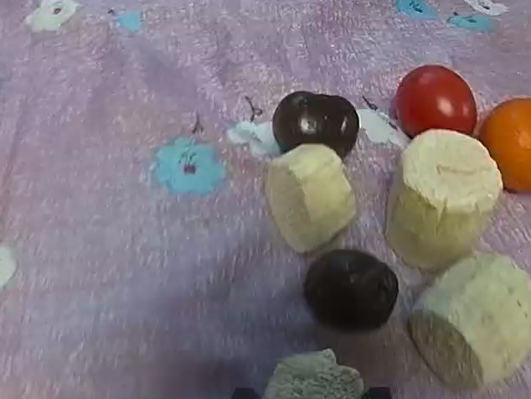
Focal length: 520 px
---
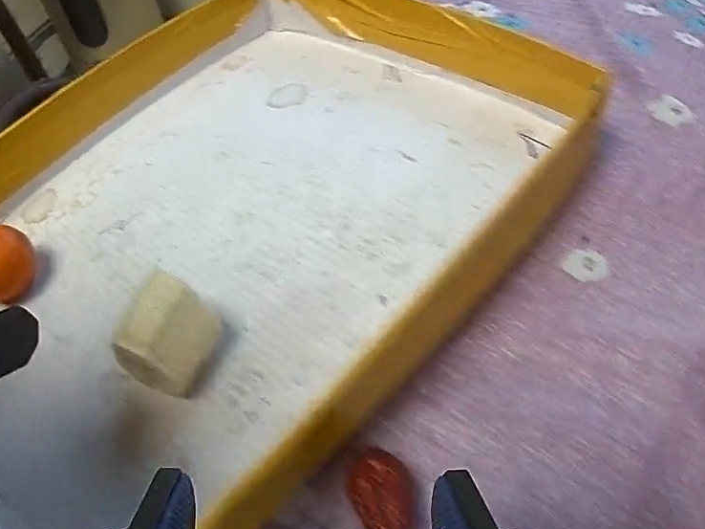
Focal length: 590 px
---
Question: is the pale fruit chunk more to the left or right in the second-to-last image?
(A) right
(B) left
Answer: (A) right

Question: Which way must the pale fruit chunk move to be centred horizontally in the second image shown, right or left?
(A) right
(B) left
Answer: (A) right

